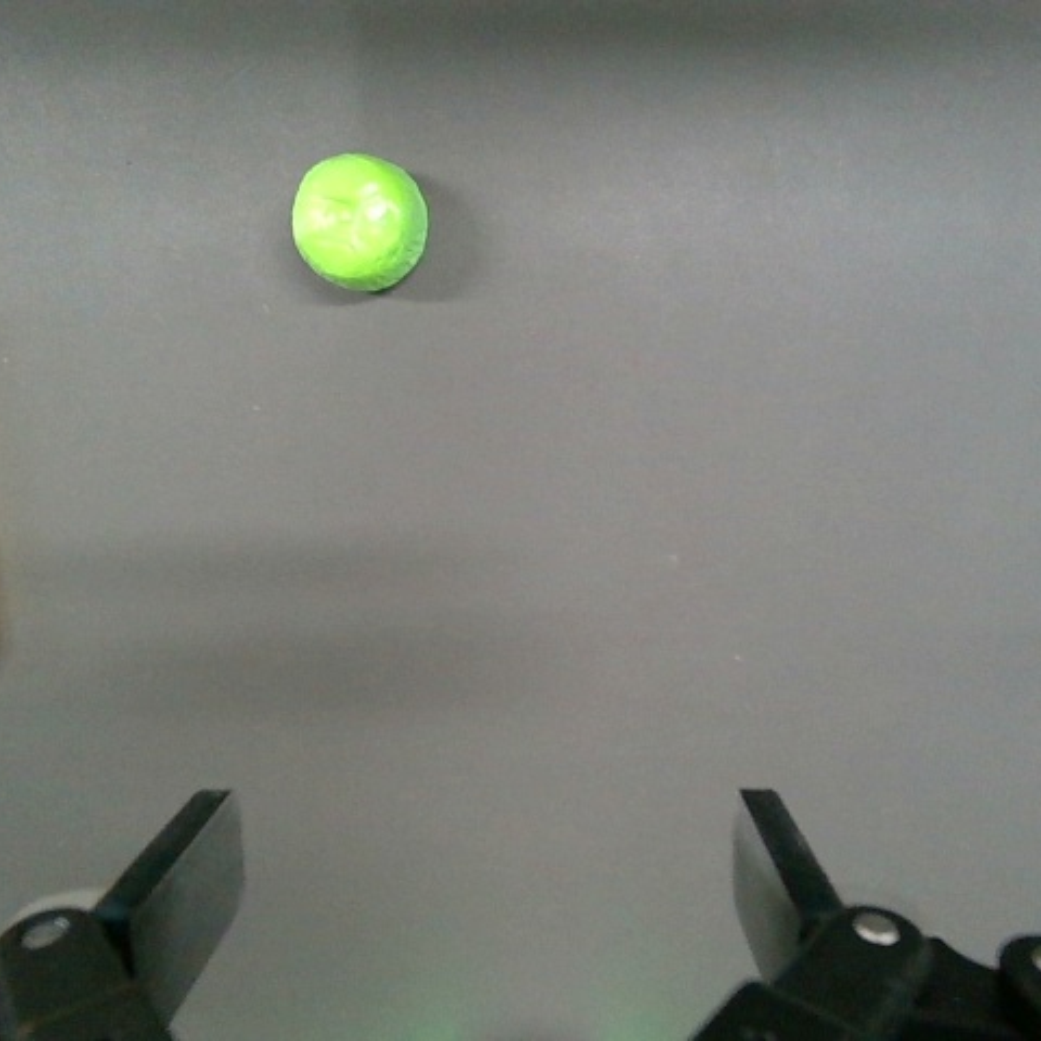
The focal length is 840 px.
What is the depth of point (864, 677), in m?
0.58
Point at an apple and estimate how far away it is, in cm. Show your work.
Position in the image: (358, 224)
Endpoints: (291, 223), (428, 223)
Size in the image = 428 - 291 = 137 px
True size ≈ 7.9 cm
Depth = focal length × true size / size in the image = 840 × 7.9 / 137 = 48.4 cm
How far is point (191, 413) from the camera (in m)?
0.54
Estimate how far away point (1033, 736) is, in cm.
59.1
